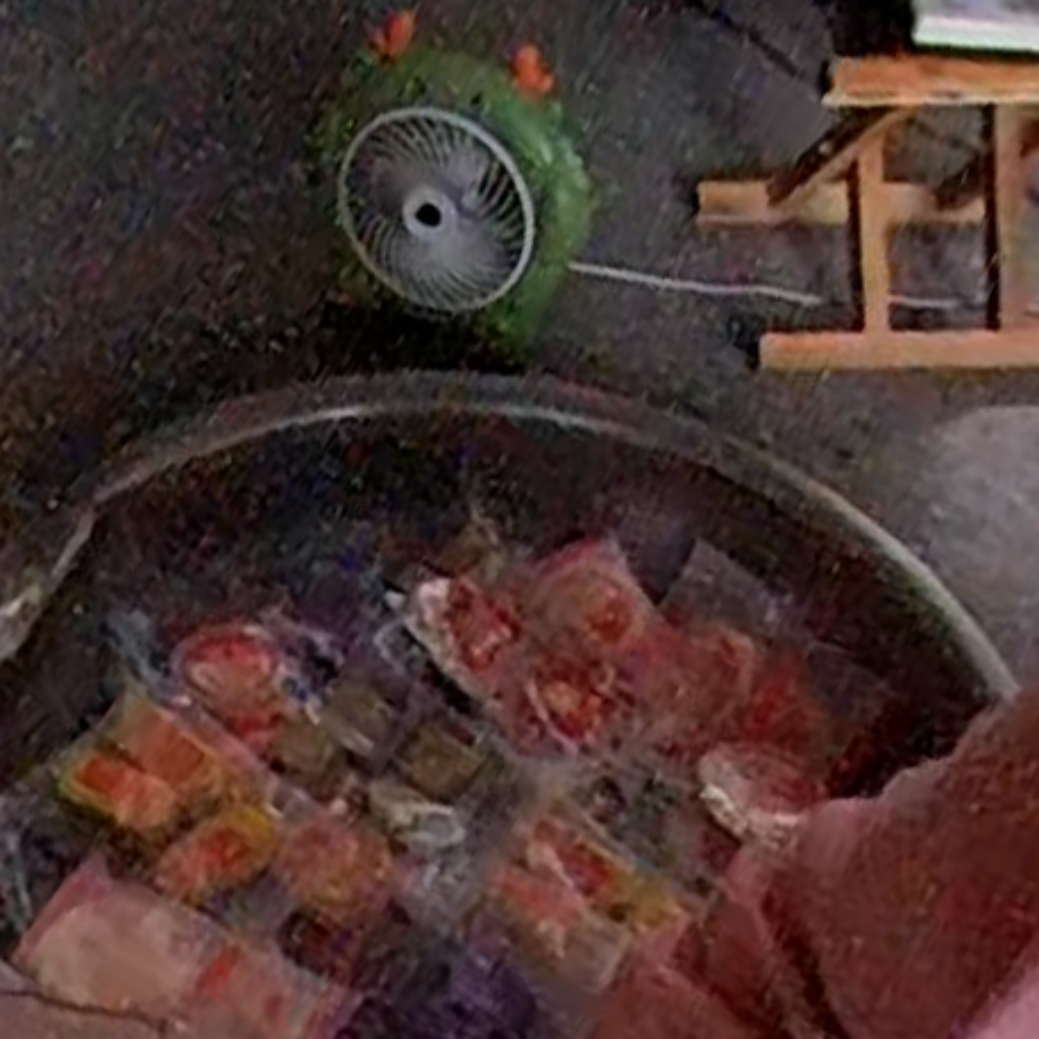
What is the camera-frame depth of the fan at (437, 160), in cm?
134.0
